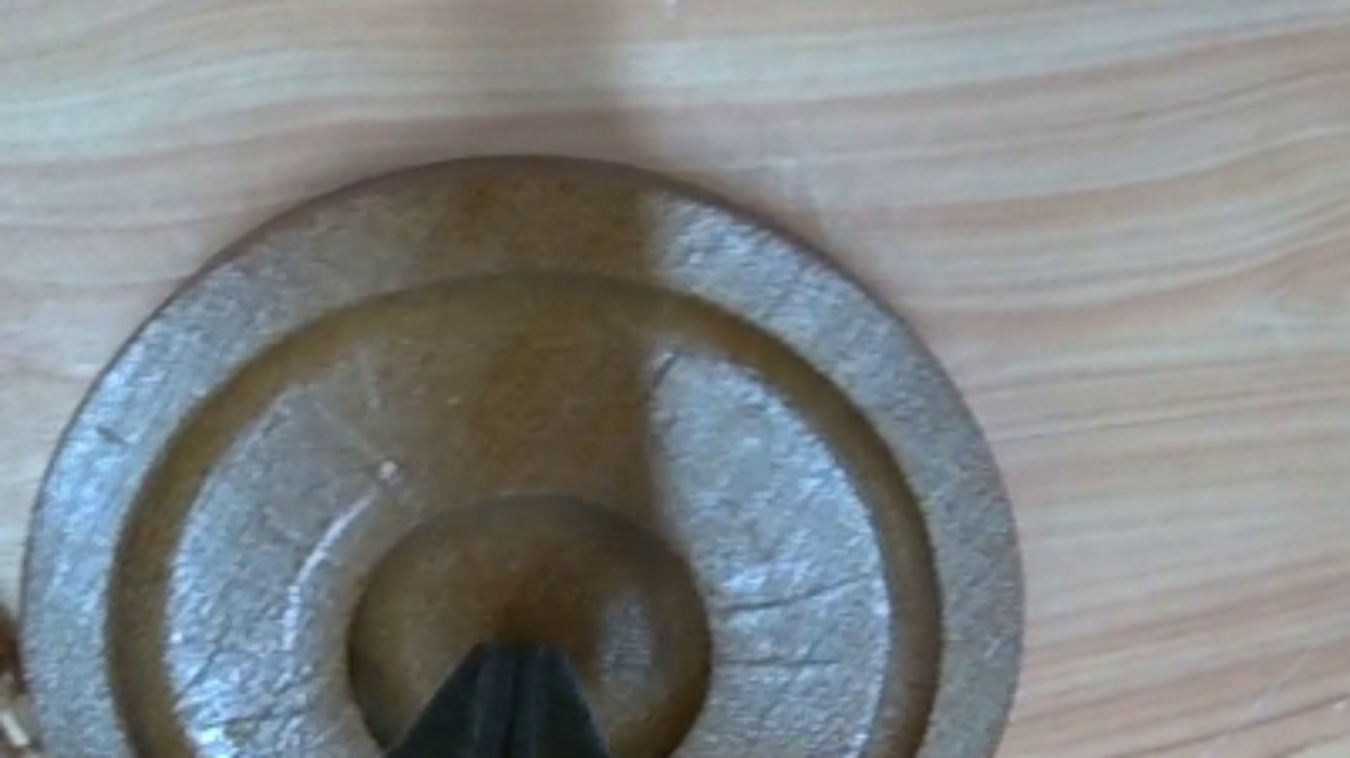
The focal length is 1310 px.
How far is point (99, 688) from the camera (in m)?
0.148
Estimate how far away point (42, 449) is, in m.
0.143
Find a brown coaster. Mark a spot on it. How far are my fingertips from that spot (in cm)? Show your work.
Where the fingertips would meet: at (516, 683), depth ≈ 14.9 cm
Brown coaster: at (557, 402), depth ≈ 13.8 cm
Ahead = object depth − fingertip depth = 13.8 − 14.9 = -1.1 cm
Right of the fingertips ≈ 0.5 cm
Down from the fingertips ≈ -3.1 cm
Total distance = √(ahead² + right² + down²) = √((-1.1)² + 0.5² + (-3.1)²) = 3.3 cm
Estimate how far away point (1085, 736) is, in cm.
16.3
